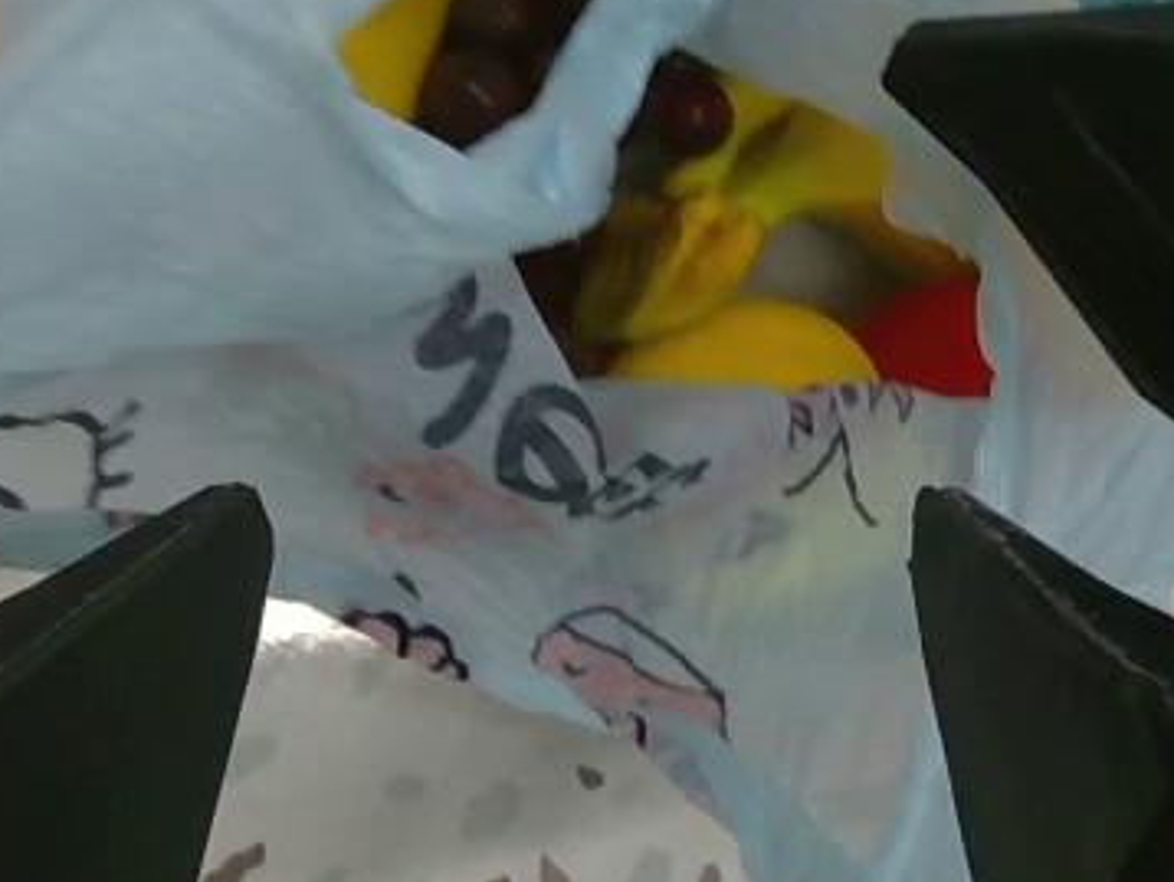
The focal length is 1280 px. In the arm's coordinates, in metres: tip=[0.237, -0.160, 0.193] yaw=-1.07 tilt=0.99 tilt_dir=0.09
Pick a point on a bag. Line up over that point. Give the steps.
Bag: pixel (162, 273)
Where the gripper would land: (327, 450)
Gap right in the image ≈ -0.033 m
Gap up in the image ≈ 0.029 m
Image right, in the arm's axes = (cos(yaw), sin(yaw)) = (cos(-1.07), sin(-1.07)) = (0.480, -0.877)
Image up, in the arm's axes = (-sin(yaw), cos(yaw)) = (0.877, 0.480)
Move = gap right × image right + gap up × image up = -0.033 × (0.480, -0.877) + 0.029 × (0.877, 0.480) = (0.010, 0.043) m
Goal = tip + move = (0.237, -0.160) + (0.010, 0.043) = (0.247, -0.117) m
Distance to move = √(0.010² + 0.043²) = 0.044 m
Lined up to begin with (within 0.02 m)? 0.044 ≥ 0.02, so no
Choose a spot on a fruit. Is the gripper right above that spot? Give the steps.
Fruit: pixel (746, 342)
Where the gripper would land: (327, 450)
Gap right in the image ≈ 0.109 m
Gap up in the image ≈ 0.019 m
Image right, in the arm's axes = (cos(yaw), sin(yaw)) = (cos(-1.07), sin(-1.07)) = (0.480, -0.877)
Image up, in the arm's axes = (-sin(yaw), cos(yaw)) = (0.877, 0.480)
Move = gap right × image right + gap up × image up = 0.109 × (0.480, -0.877) + 0.019 × (0.877, 0.480) = (0.069, -0.086) m
Goal = tip + move = (0.237, -0.160) + (0.069, -0.086) = (0.306, -0.246) m
Distance to move = √(0.069² + (-0.086)²) = 0.110 m
Lined up (within 0.02 m)? 0.110 ≥ 0.02, so no
